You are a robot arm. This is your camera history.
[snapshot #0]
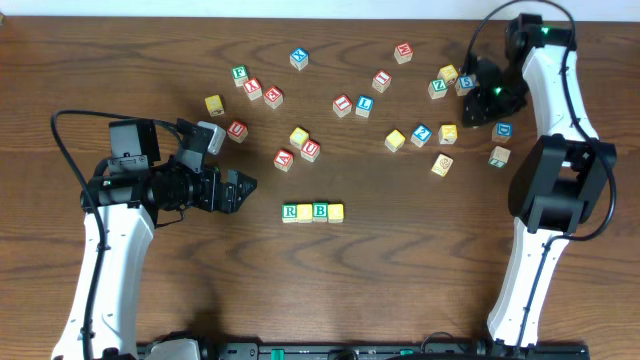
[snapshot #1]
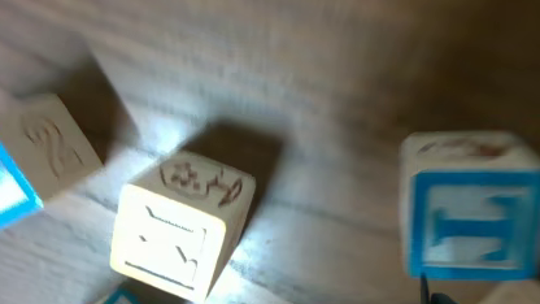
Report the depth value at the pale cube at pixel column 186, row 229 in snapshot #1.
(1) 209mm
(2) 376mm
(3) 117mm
(3)
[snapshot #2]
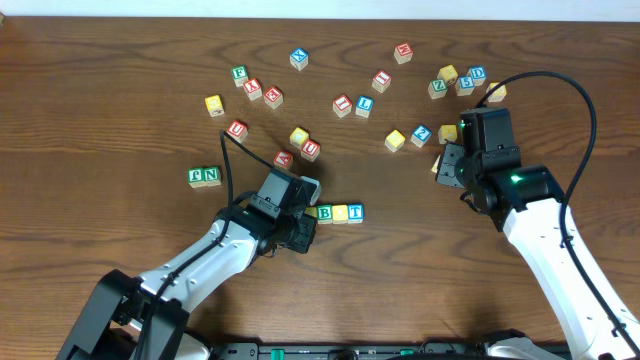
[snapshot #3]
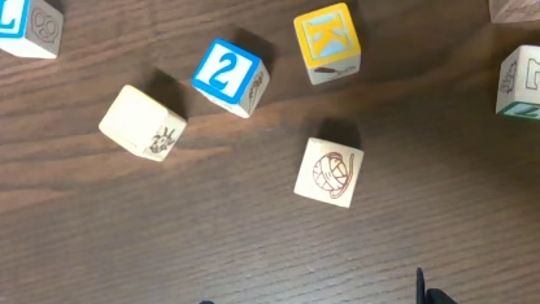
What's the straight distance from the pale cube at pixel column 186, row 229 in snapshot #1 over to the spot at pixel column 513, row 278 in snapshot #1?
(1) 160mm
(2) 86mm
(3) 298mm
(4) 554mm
(2)
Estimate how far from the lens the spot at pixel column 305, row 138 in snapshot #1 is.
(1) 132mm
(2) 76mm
(1)
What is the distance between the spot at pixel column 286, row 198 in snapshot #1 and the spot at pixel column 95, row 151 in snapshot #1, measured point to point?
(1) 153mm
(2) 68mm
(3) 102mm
(2)
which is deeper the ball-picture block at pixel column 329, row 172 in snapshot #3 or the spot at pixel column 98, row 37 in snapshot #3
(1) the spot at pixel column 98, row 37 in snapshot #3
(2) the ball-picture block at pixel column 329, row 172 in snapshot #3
(1)
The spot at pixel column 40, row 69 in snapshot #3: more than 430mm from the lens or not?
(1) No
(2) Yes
(1)
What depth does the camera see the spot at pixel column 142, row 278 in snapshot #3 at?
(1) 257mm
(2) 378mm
(1)
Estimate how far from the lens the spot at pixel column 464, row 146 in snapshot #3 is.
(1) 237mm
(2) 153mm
(1)
